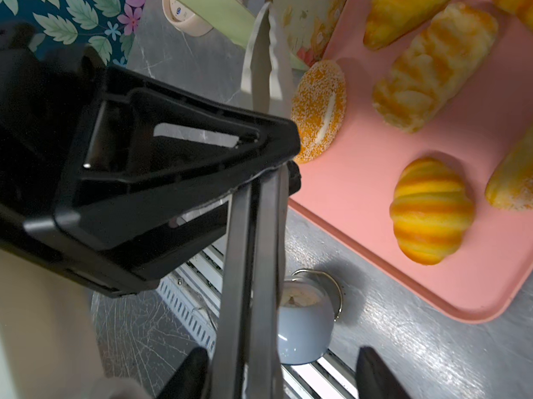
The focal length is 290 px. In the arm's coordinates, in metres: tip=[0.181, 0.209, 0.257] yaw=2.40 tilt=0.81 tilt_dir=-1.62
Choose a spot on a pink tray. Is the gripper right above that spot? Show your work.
Pink tray: pixel (471, 286)
Where the gripper would land: (276, 361)
Gap right in the picture ≈ 0.051 m
Gap up in the picture ≈ -0.006 m (measured in the arm's xy plane; from this camera angle, the point appears above the landing spot)
Picture right, in the arm's axes = (cos(yaw), sin(yaw)) = (cos(2.40), sin(2.40)) = (-0.737, 0.675)
Picture up, in the arm's axes = (-sin(yaw), cos(yaw)) = (-0.675, -0.737)
Move = gap right × picture right + gap up × picture up = 0.051 × (-0.737, 0.675) + (-0.006) × (-0.675, -0.737) = (-0.034, 0.039) m
Target = tip + move = (0.181, 0.209) + (-0.034, 0.039) = (0.147, 0.248) m
Distance to move = √((-0.034)² + 0.039²) = 0.052 m
Lined up (within 0.02 m)? 0.052 ≥ 0.02, so no
